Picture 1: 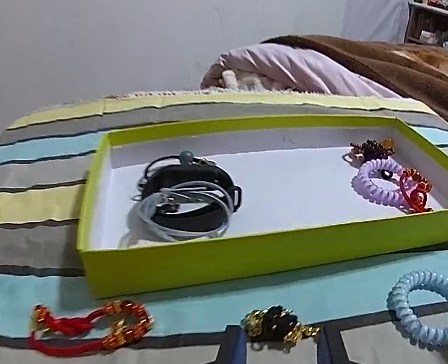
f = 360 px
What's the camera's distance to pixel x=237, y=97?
Pixel x=237, y=97 sits about 44.1 centimetres away.
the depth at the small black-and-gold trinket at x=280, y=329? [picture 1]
Close to 15.8 centimetres.
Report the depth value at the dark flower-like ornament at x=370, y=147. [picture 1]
Roughly 29.4 centimetres from the viewpoint.
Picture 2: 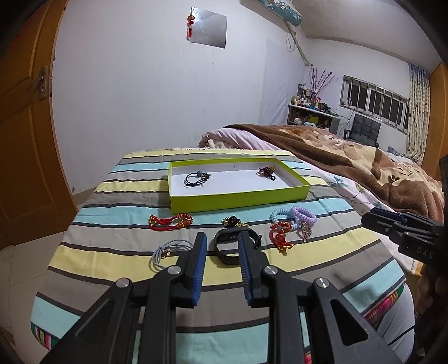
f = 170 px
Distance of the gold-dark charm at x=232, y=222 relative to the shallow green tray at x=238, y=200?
roughly 4.6 centimetres
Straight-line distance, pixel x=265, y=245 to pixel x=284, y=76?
Roughly 246.0 centimetres.
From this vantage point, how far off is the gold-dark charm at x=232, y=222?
Its depth is about 26.0 centimetres.
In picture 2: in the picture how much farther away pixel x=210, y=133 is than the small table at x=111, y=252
By about 64.8 centimetres.
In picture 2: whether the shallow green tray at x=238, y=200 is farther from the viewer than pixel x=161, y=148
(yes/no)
No.
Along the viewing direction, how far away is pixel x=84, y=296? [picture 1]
That's 18.4 centimetres.
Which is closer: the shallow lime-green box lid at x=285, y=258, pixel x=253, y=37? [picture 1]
the shallow lime-green box lid at x=285, y=258
